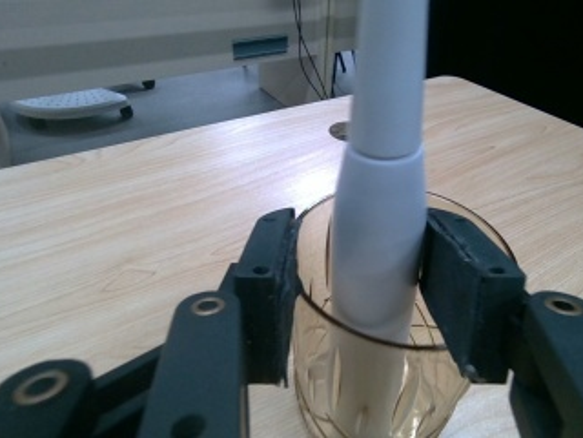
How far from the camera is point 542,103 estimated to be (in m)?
1.032

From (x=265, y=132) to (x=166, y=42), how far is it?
984mm

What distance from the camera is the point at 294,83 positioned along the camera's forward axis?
167.5 centimetres

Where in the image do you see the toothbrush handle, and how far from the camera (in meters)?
[379,238], 0.091 meters

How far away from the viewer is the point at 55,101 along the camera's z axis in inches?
63.20

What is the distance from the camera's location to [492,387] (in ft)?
0.640

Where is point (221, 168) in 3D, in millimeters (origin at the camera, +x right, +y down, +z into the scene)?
(-62, -45, 358)

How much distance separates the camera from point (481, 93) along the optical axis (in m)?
0.511

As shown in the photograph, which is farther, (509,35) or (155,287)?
(509,35)

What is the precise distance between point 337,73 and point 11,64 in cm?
116.4

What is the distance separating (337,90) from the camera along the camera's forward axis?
5.853 feet

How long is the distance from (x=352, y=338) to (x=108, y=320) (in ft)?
0.617

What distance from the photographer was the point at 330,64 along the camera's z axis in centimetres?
151.6

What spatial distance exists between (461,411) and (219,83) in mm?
2017

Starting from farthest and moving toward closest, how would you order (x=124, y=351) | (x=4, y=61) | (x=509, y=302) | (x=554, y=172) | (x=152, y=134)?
1. (x=152, y=134)
2. (x=4, y=61)
3. (x=554, y=172)
4. (x=124, y=351)
5. (x=509, y=302)

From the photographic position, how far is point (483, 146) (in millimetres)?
396

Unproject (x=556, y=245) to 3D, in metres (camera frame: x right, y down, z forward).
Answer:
(0.197, 0.020, 0.279)

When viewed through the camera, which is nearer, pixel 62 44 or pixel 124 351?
pixel 124 351
